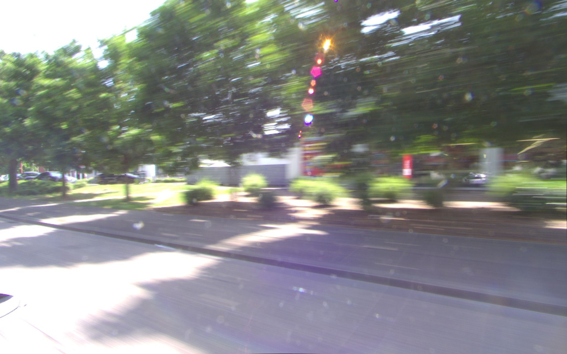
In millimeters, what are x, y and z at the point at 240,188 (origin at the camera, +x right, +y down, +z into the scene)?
(-2911, 411, 19569)

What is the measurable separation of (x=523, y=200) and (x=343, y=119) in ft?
17.9

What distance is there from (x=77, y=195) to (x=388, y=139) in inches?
864

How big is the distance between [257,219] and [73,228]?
5.91 m

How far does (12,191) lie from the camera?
23967 millimetres

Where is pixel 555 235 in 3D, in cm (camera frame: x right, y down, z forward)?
(571, 108, 611)

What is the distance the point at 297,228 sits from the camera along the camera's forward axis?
8000 mm

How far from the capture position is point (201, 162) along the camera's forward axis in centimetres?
1420

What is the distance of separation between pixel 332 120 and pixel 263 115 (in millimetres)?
3299

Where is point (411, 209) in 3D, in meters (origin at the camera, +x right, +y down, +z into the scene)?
(4.35, 0.89, 9.90)

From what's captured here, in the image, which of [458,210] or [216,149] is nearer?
[458,210]

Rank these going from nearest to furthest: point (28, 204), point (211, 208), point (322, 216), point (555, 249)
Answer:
point (555, 249) → point (322, 216) → point (211, 208) → point (28, 204)

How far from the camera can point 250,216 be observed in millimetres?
10034

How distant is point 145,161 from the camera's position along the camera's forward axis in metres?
14.3

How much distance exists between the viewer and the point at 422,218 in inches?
322

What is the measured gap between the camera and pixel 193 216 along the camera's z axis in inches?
419

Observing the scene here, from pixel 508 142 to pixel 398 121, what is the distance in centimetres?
558

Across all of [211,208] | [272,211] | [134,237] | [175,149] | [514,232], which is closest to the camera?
[514,232]

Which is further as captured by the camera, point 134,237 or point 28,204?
point 28,204

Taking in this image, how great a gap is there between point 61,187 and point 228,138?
71.3ft

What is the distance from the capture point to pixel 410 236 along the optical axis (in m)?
6.60

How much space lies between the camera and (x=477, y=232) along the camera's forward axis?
21.6 feet

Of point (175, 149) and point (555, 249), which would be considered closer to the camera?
point (555, 249)
